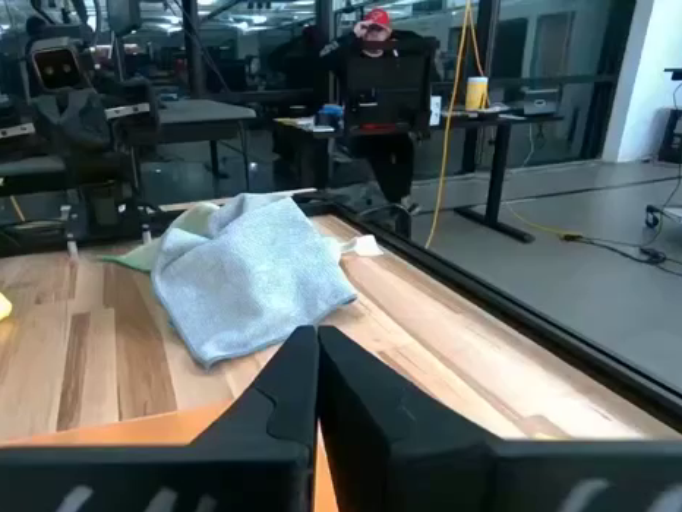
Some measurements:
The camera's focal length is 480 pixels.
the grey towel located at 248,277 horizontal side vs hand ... left
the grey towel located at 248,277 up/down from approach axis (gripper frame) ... down 118 mm
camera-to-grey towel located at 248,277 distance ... 465 mm
